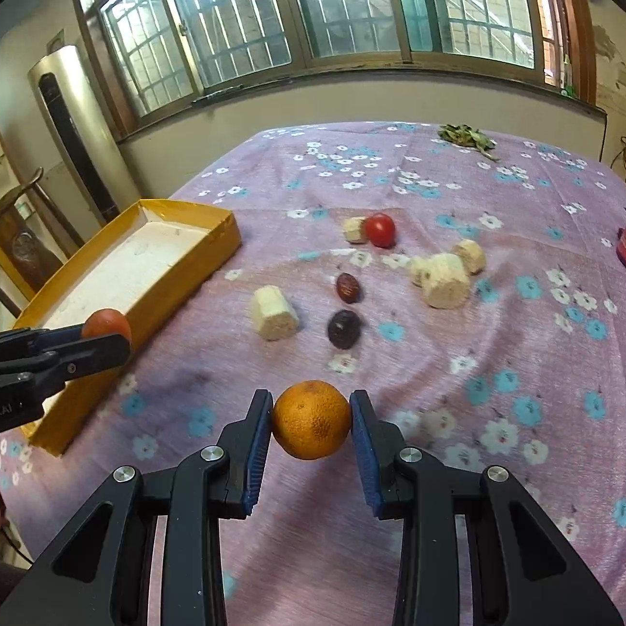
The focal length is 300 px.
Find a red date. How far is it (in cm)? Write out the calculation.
Position in the image: (349, 287)
Endpoints: (337, 277), (359, 299)
Apparent span = √((359 - 337)² + (299 - 277)²) = 31 px
True span ≈ 2.4 cm
Depth = focal length × true span / apparent span = 300 × 2.4 / 31 = 23.2 cm
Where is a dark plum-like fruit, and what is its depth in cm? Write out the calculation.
Position in the image: (345, 329)
Endpoints: (339, 348), (348, 310)
Apparent span = √((348 - 339)² + (348 - 310)²) = 39 px
True span ≈ 2.7 cm
Depth = focal length × true span / apparent span = 300 × 2.7 / 39 = 20.8 cm
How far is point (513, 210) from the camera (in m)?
0.27
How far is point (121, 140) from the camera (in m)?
1.43
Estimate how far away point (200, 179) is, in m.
0.49
